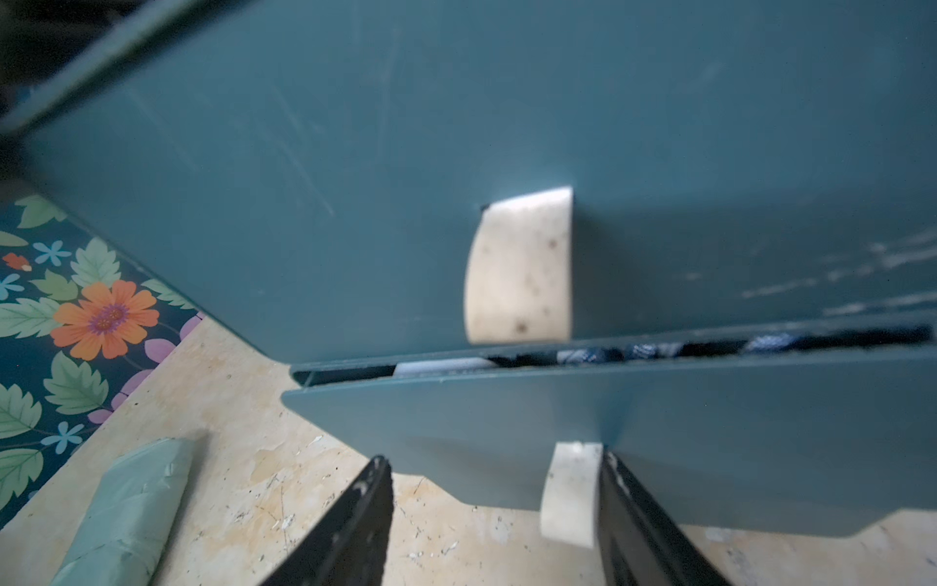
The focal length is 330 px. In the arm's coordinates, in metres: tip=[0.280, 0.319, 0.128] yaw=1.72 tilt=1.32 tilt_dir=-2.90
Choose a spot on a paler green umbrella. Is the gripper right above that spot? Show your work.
Paler green umbrella: at (128, 506)
Going straight down, the gripper lands at: (563, 565)
Error right in the picture ~ -0.321 m
Error up in the picture ~ 0.046 m
Picture right, in the arm's axes = (cos(yaw), sin(yaw)) = (cos(1.72), sin(1.72)) = (-0.149, 0.989)
Picture up, in the arm's axes = (-sin(yaw), cos(yaw)) = (-0.989, -0.149)
Move = error right * picture right + error up * picture up = -0.321 * (-0.149, 0.989) + 0.046 * (-0.989, -0.149) = (0.002, -0.324) m
New position = tip + move = (0.280, 0.319) + (0.002, -0.324) = (0.282, -0.005) m
Distance to move = sqrt(0.002**2 + (-0.324)**2) = 0.324 m
Lined up (within 0.02 m)? 0.324 >= 0.02, so no
